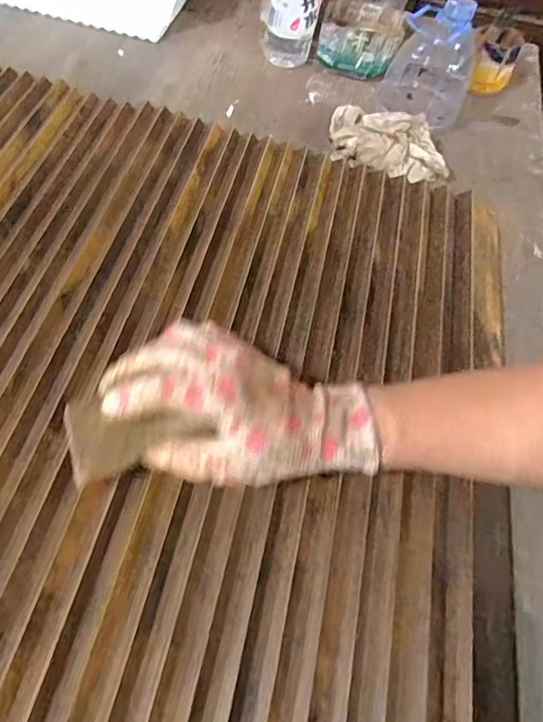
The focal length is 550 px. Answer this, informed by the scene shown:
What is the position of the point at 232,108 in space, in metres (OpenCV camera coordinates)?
(-0.047, -0.318, 0.642)

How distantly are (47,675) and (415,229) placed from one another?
0.441 meters

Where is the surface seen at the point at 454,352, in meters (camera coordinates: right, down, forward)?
(0.145, -0.015, 0.485)

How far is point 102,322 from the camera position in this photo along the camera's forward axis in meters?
0.438

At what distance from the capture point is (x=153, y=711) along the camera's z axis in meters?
0.348

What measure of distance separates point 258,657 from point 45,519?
0.484ft

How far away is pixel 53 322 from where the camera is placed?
1.409 ft

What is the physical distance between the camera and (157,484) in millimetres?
387

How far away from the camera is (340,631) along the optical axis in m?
0.386

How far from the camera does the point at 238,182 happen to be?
525 mm

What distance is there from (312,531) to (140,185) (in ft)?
1.085

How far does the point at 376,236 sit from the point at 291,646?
32.7cm

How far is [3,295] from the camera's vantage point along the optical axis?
1.421ft

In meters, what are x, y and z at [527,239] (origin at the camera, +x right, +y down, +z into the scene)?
(0.274, -0.139, 0.626)

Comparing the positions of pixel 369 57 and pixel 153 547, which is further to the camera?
pixel 369 57

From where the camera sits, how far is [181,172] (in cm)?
52.0

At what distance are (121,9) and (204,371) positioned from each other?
605 mm

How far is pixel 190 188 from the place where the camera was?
20.20 inches

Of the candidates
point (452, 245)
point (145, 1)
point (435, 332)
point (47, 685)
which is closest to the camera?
point (47, 685)

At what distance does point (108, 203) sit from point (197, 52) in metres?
0.344

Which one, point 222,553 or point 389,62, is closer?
point 222,553

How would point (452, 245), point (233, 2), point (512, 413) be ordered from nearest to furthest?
point (512, 413) < point (452, 245) < point (233, 2)

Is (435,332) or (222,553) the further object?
(435,332)
